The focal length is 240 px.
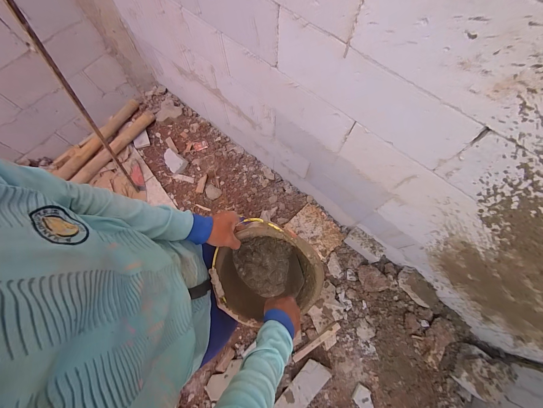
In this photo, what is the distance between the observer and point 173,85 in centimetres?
153.5

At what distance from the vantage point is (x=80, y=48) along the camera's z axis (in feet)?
4.121

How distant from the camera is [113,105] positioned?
4.953ft

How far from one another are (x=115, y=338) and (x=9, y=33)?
1.526 meters

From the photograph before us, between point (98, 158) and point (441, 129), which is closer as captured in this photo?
point (441, 129)

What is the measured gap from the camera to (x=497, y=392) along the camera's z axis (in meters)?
1.061

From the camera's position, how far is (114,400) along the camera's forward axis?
0.193 meters

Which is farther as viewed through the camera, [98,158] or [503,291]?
[98,158]

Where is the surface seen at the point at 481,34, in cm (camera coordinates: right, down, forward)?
(35.4, -28.4, 39.7)

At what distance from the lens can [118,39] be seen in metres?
1.357

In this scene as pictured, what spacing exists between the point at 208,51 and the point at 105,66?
84.6cm

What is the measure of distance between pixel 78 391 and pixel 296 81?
83.6cm

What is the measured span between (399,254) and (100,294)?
126.2 centimetres

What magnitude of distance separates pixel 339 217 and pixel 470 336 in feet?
2.992

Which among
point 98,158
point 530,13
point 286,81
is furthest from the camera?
point 98,158

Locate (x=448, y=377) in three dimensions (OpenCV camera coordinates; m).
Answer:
(0.871, 0.854, 1.163)

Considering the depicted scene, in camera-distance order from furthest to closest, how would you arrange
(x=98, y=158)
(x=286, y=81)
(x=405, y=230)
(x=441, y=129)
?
(x=98, y=158) → (x=405, y=230) → (x=286, y=81) → (x=441, y=129)

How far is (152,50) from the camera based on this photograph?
1.331 metres

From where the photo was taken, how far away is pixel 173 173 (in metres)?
1.469

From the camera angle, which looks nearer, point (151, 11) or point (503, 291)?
point (503, 291)

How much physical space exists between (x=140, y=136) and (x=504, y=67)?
1.698 metres

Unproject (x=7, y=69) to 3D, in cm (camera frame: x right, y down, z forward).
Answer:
(-123.7, -62.9, 110.5)

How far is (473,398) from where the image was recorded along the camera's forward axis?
3.746ft
